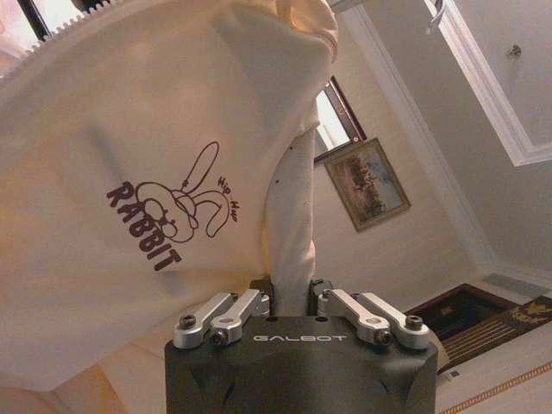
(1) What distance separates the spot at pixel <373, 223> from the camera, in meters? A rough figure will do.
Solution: 3.58 m
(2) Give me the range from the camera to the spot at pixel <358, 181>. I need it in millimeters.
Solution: 3589 mm
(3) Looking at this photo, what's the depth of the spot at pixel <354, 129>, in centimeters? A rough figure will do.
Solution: 354 cm
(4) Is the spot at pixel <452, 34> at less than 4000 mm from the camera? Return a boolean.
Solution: true
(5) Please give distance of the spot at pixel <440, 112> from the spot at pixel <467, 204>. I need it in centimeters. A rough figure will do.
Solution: 103 cm
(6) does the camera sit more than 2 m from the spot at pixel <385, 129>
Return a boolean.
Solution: true
